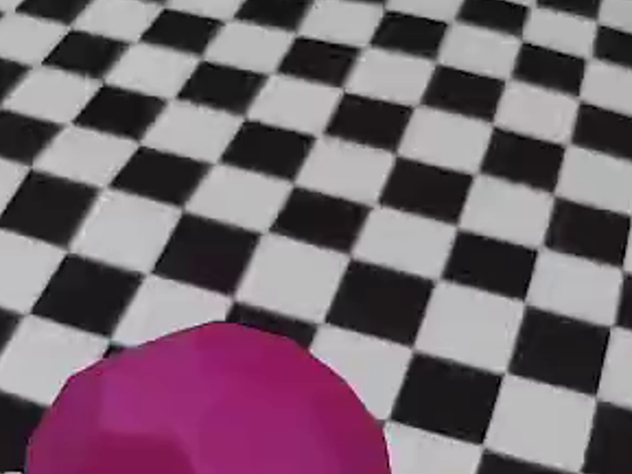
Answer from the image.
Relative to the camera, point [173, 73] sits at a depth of 31.6 centimeters.
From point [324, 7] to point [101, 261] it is 11.6 centimeters.
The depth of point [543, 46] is 33.5 centimeters.
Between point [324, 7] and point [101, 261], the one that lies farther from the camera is point [324, 7].
